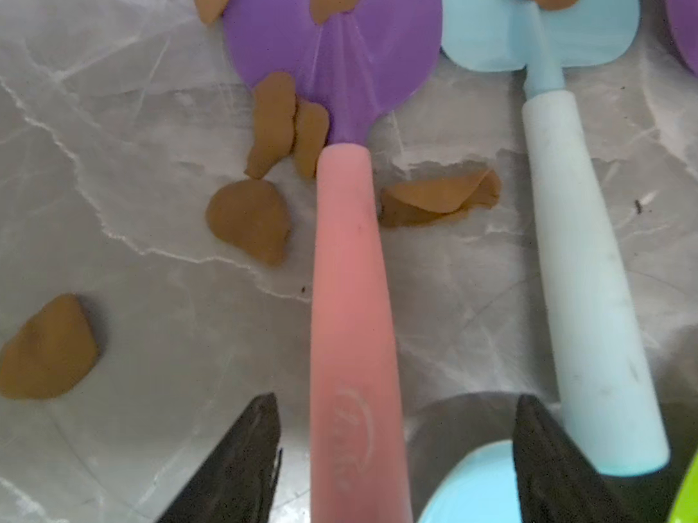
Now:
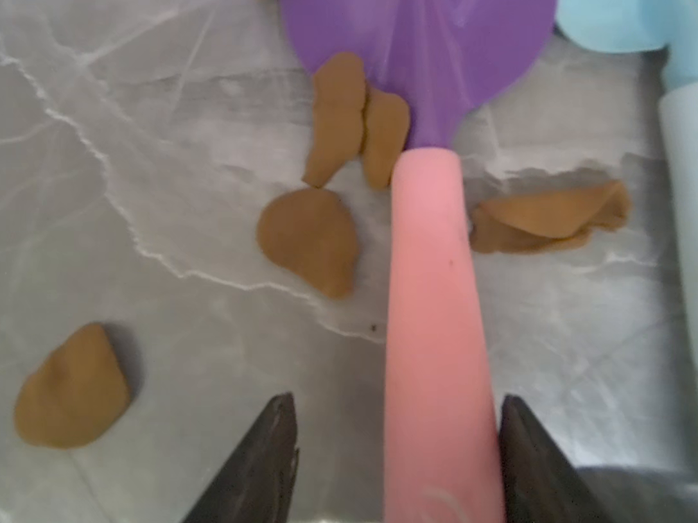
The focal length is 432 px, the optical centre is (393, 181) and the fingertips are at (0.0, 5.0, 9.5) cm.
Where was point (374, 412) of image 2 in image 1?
[302, 359]
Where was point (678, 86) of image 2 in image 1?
[532, 96]
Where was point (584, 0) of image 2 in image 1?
[464, 32]
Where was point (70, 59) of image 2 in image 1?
[46, 76]
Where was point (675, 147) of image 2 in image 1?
[530, 143]
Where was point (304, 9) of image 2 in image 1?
[245, 37]
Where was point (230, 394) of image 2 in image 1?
[184, 348]
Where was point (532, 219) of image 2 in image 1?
[424, 198]
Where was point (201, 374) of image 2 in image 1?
[159, 333]
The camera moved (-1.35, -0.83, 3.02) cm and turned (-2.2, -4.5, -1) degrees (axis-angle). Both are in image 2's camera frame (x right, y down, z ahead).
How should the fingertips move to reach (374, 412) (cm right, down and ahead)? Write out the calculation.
Match in image 1: (302, 359)
Lens distortion: small
With the camera's turn undone = (302, 359) rotated by (2.2, 4.5, 1) degrees = (335, 336)
Parallax in y = 336 - 412 = -76 px
Pixels from centre = 336 - 181 = 155 px
Depth = (focal length · move down - pixels from centre · move ahead) / parallax = (432 · (-0.83) - 155 · 3.02) / (-76) = (-358.56 - 468.1) / (-76) = -826.66 / (-76) = 10.9 cm
Right of the camera ≈ -0.5 cm
Down from the camera ≈ 5.5 cm
Offset = (right, down, depth) - fingertips = (-0.5, 5.5, 10.9) - (0.0, 5.0, 9.5) = (-0.5, 0.5, 1.4) cm
Between the fingers? maybe
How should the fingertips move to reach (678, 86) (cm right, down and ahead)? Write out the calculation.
Match in image 1: (532, 96)
Lens distortion: small
With the camera's turn undone = (532, 96) rotated by (2.2, 4.5, 1) degrees = (574, 79)
Parallax in x = 574 - 678 = -104 px
Pixels from centre = 574 - 393 = 181 px
Depth = (focal length · move right - pixels from centre · move ahead) / parallax = (432 · (-1.35) - 181 · 3.02) / (-104) = (-583.2 - 546.62) / (-104) = -1129.82 / (-104) = 10.9 cm
Right of the camera ≈ 7.2 cm
Down from the camera ≈ -2.2 cm
Offset = (right, down, depth) - fingertips = (7.2, -2.2, 10.9) - (0.0, 5.0, 9.5) = (7.2, -7.2, 1.4) cm
Between the fingers? no
